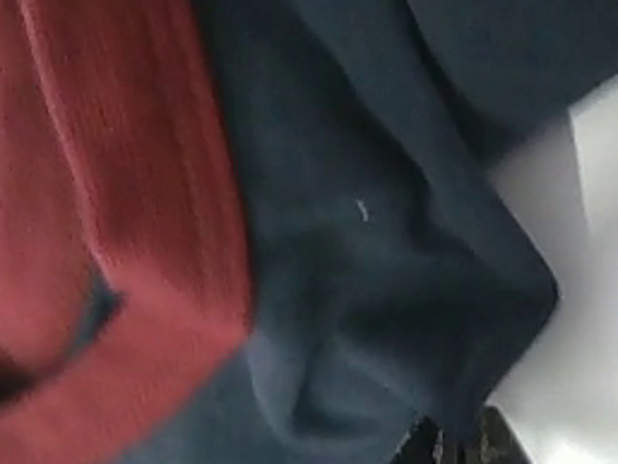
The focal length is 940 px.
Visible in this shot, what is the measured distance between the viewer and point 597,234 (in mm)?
125

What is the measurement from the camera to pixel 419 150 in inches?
5.19

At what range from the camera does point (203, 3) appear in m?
0.14

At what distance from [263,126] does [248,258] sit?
0.02 metres

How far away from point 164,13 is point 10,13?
0.04 meters

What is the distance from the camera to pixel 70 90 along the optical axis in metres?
0.15

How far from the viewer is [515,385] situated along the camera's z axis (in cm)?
14.9

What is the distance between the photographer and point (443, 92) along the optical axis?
5.10 inches

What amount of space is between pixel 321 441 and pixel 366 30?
0.07 meters

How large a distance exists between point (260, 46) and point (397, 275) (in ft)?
0.13

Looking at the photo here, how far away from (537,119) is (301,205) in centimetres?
4.2

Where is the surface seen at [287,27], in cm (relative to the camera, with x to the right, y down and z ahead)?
(-0.3, -3.0, 14.2)

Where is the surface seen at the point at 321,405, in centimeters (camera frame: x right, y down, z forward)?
(0.2, 2.9, 16.1)

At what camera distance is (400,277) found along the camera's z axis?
5.48 inches

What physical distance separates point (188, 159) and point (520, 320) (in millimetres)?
56

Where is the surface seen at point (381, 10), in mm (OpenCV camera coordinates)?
(10, -30, 129)

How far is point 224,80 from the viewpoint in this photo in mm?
147

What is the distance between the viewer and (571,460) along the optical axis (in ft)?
0.48
